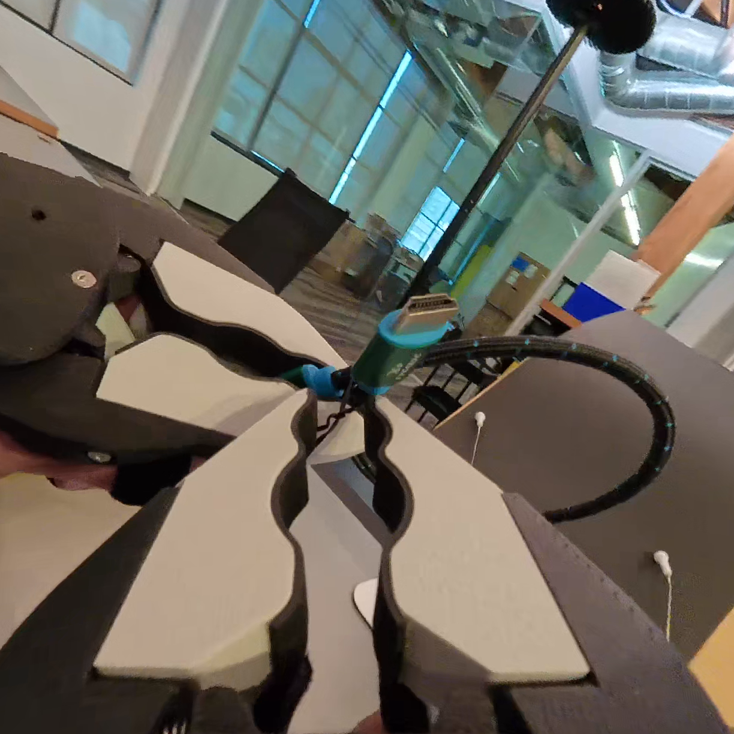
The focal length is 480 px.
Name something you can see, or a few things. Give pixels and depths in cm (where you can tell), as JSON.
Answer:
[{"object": "thin black tie", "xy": [327, 426]}, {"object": "dark panel", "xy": [731, 429], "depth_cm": 53.5}, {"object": "braided cable", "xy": [665, 422]}]

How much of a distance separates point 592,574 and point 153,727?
2.64 inches

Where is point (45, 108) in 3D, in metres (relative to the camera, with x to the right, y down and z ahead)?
(-2.758, -2.127, 4.401)

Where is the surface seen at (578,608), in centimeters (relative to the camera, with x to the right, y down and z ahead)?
(3.2, 3.7, 6.9)

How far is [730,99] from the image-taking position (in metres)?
3.26

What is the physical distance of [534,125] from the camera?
534.2cm

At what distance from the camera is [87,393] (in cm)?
12.2

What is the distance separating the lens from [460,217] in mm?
1964

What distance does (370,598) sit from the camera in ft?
1.61

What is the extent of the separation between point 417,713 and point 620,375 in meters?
0.31

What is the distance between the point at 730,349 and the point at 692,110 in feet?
5.53

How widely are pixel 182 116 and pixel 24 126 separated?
146.59 inches

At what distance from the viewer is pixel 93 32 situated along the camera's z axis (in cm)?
444.0

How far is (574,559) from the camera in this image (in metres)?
0.08

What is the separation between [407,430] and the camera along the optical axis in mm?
113
